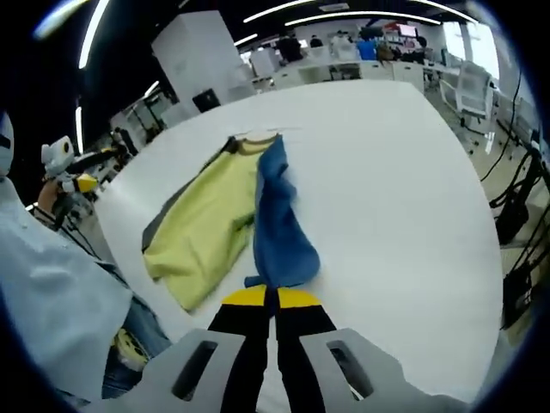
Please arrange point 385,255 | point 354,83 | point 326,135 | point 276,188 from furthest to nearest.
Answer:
point 354,83 > point 326,135 > point 276,188 > point 385,255

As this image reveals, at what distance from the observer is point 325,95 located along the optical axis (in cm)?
63.8

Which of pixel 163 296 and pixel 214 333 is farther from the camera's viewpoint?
pixel 163 296

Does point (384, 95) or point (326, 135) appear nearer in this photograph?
point (326, 135)

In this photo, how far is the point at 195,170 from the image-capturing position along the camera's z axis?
52.7 cm

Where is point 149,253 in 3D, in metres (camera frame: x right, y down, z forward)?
(-0.249, 0.093, 0.305)

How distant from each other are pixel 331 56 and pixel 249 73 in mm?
1244

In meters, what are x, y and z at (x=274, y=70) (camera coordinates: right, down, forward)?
(0.036, -1.876, 1.996)

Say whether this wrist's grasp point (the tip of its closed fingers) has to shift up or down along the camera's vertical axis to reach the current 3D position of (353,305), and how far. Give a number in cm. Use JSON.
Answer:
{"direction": "down", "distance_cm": 4.9}

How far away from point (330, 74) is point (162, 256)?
4.902 meters

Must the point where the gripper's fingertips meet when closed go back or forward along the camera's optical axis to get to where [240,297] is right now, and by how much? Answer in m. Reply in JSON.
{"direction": "back", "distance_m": 0.032}

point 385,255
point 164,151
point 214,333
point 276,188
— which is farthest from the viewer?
point 164,151

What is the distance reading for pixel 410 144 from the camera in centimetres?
28.6

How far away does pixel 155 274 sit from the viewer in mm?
276

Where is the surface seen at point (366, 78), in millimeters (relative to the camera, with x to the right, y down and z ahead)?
(1085, -1479, 1496)

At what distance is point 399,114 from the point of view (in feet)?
1.251

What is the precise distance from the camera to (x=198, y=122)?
1.101m

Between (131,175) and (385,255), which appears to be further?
(131,175)

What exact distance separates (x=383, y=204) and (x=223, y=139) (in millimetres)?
581

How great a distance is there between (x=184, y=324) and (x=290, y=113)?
26.21 inches

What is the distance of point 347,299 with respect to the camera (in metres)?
0.168

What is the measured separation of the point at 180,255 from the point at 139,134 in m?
7.413

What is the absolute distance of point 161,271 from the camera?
275 millimetres

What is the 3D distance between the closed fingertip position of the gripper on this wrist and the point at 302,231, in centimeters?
10.8

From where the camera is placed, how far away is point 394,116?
0.377 m

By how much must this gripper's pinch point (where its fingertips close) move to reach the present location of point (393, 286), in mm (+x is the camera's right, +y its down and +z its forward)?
(122, 31, 28)

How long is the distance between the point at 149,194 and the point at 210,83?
9.104 feet
